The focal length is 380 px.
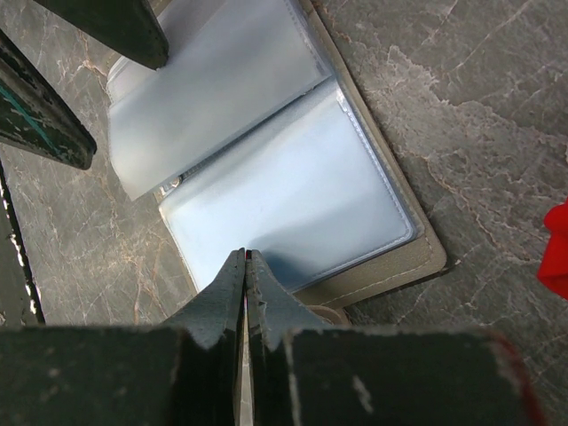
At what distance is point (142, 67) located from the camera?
0.166 meters

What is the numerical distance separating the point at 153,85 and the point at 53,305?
0.157 meters

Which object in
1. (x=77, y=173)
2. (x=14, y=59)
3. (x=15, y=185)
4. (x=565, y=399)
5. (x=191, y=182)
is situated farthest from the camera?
(x=15, y=185)

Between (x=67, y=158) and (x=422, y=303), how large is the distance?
0.412 feet

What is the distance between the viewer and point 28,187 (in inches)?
9.25

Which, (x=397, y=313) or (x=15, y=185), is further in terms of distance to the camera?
(x=15, y=185)

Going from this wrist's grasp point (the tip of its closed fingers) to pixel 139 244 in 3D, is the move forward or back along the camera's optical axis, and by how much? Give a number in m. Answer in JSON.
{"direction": "forward", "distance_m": 0.042}

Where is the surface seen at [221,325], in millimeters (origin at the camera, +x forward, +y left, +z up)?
(77, 13, -23)

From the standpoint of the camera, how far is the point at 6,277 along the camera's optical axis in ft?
0.819

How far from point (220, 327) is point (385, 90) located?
10.0 cm

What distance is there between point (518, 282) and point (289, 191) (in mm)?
78

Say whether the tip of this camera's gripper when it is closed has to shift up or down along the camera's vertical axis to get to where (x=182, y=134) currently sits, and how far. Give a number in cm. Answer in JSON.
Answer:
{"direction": "up", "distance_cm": 5.0}

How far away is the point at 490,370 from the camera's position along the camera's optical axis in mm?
33

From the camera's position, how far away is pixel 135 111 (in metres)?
0.164

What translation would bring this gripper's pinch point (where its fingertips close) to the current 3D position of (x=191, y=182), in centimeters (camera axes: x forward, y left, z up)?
(1.6, 2.5, 3.1)

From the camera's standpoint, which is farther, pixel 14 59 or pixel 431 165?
pixel 431 165

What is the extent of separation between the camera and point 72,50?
0.691 ft

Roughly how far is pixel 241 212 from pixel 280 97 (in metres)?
0.047

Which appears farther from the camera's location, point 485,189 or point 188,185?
point 188,185

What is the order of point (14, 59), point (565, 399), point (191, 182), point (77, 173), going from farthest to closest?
point (77, 173), point (191, 182), point (565, 399), point (14, 59)

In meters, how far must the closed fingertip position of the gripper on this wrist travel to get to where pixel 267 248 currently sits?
0.009

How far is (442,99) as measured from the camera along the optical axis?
0.128 meters

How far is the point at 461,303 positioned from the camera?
0.418ft

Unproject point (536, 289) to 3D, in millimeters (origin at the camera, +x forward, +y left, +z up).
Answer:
(119, -74, -23)

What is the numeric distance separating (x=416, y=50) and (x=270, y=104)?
0.052 metres

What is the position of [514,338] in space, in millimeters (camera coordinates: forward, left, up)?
(122, -69, -38)

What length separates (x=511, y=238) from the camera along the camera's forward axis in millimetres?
121
